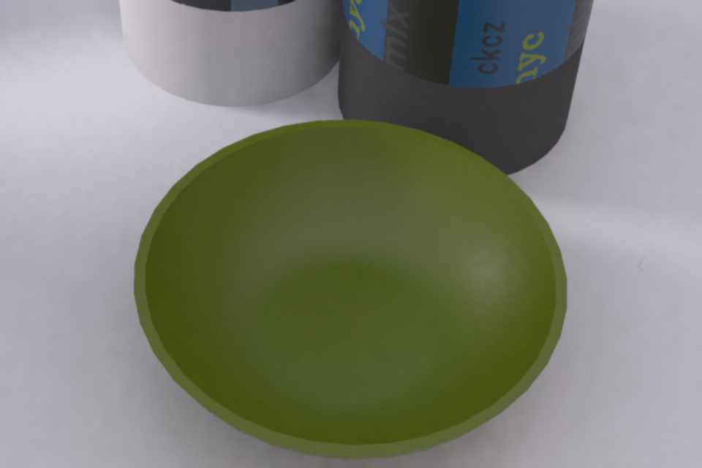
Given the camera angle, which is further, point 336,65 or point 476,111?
point 336,65

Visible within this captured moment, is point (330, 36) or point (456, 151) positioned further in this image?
point (330, 36)

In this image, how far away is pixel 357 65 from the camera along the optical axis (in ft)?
1.463

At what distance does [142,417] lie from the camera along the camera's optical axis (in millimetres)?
394

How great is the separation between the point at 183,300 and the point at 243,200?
0.039 meters

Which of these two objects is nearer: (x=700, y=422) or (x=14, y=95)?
(x=700, y=422)

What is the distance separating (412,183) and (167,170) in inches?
3.11

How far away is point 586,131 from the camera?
474 millimetres

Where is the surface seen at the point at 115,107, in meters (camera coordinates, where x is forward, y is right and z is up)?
(0.472, -0.076, 0.041)

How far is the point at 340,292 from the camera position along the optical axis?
0.421 metres

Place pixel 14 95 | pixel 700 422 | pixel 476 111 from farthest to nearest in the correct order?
pixel 14 95 > pixel 476 111 > pixel 700 422

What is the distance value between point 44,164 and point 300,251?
0.088 metres

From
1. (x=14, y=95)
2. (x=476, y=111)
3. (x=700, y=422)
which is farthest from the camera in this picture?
(x=14, y=95)

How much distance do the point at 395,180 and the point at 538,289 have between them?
0.191 feet

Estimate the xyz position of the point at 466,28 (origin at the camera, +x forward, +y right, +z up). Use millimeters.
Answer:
(410, 32, 57)

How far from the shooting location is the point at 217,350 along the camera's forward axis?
40.0 centimetres

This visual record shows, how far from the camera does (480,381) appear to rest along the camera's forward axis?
393mm

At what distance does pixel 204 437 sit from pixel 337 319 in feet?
0.170

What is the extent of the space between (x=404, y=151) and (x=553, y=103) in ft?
0.172

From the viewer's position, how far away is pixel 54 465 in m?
0.383

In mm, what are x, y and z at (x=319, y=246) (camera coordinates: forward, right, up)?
(430, -9, -4)

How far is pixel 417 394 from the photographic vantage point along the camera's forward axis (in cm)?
39.8

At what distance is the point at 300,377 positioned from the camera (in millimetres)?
400
